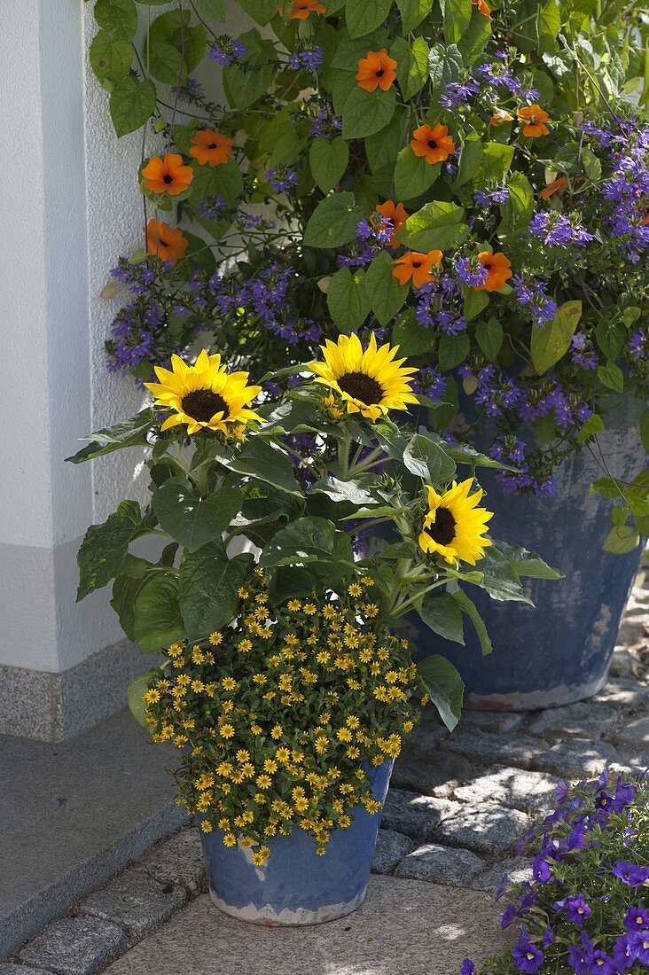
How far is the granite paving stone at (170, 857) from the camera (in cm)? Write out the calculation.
Edge pixels: (193, 826), (193, 896)
True span ≈ 13.8 cm
Span in the image = 896 − 826 = 70 px
Focal length ≈ 1180 px
Depth = focal length × true span ÷ span in the image = 1180 × 13.8 ÷ 70 = 232.6 cm
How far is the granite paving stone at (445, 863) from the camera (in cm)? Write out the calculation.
Edge pixels: (402, 859), (482, 872)
True span ≈ 16.0 cm
Span in the image = √((482 − 402)² + (872 − 859)²) = 81 px
Depth = focal length × true span ÷ span in the image = 1180 × 16.0 ÷ 81 = 233.1 cm
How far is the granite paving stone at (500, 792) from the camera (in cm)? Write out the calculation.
Edge pixels: (454, 789), (550, 804)
True span ≈ 22.0 cm
Span in the image = √((550 − 454)² + (804 − 789)²) = 97 px
Depth = focal length × true span ÷ span in the image = 1180 × 22.0 ÷ 97 = 267.6 cm
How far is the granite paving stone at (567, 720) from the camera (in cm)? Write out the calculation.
Edge pixels: (534, 717), (618, 721)
True span ≈ 21.9 cm
Span in the image = √((618 − 534)² + (721 − 717)²) = 84 px
Depth = focal length × true span ÷ span in the image = 1180 × 21.9 ÷ 84 = 307.6 cm
